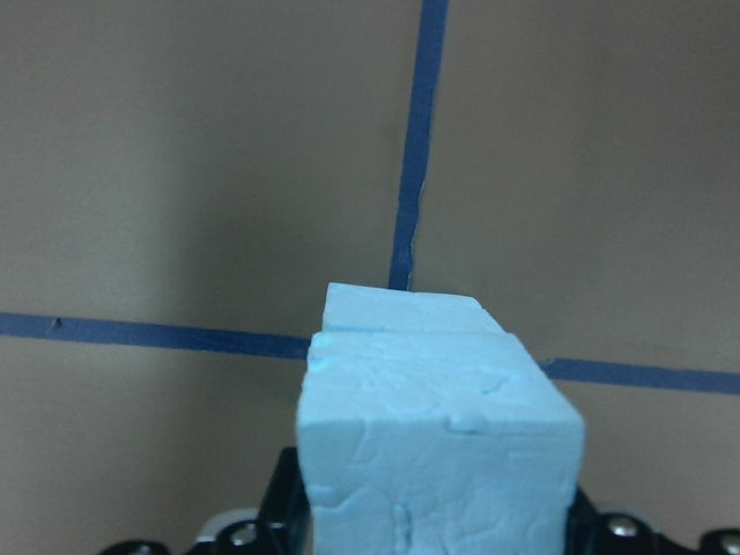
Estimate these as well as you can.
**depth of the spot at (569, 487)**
0.12 meters.

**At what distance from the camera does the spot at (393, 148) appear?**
0.21 meters.

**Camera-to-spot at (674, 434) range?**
0.24 meters.

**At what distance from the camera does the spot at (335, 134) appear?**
0.21 meters.

